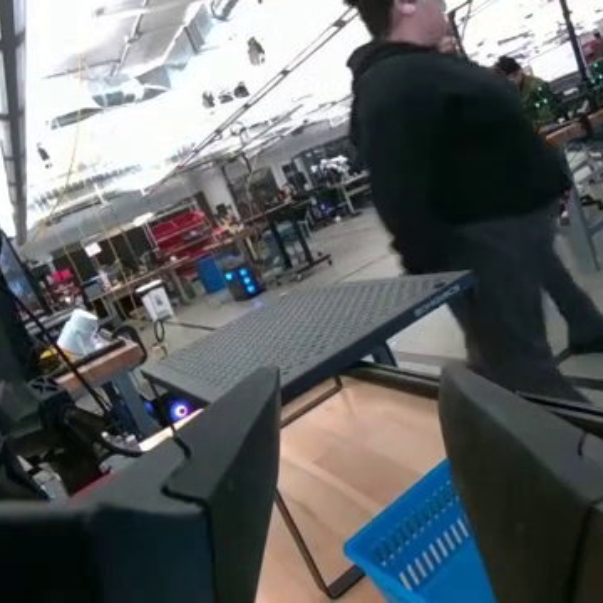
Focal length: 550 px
[request] What's the left-right, up-down, front-back correction to get the jaws on the blue basket located at 412,550?
[reply] The move is 2.0 inches to the right, 8.8 inches down and 7.0 inches forward.
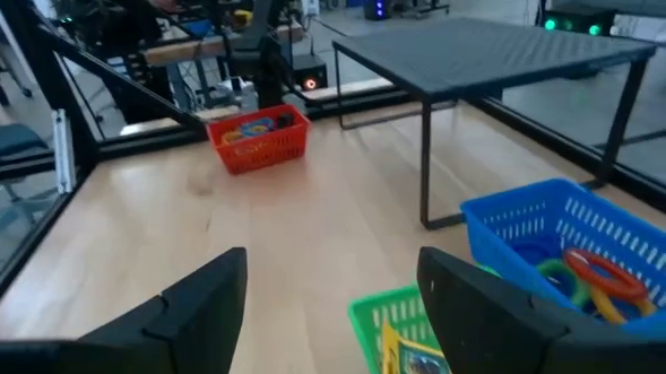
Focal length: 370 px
[request] What's the left-right, up-down, front-back correction to get the jaws on the green basket located at 396,305?
[reply] The move is 2.3 inches to the right, 4.3 inches down and 5.1 inches forward.
